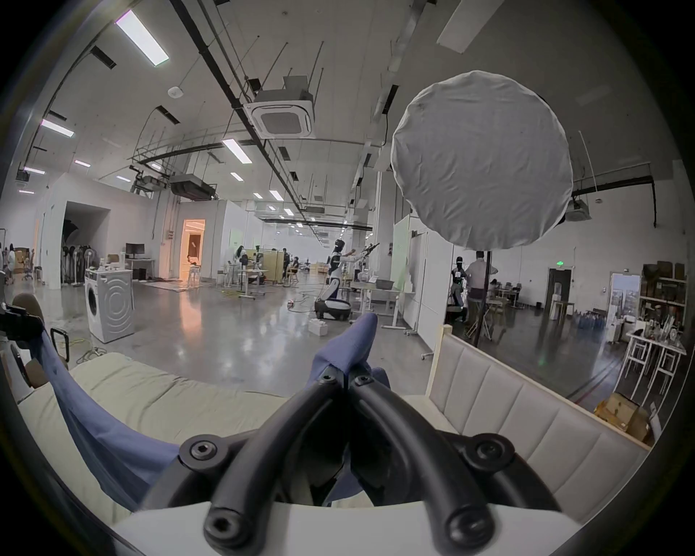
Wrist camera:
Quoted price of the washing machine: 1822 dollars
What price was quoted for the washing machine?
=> 1822 dollars
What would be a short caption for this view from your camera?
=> Robot gripper holding blue fabric over a bed in a large workshop
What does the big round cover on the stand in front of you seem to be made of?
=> Grey fabric
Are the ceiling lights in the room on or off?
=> On
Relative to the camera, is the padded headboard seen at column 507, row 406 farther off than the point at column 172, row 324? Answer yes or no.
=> no
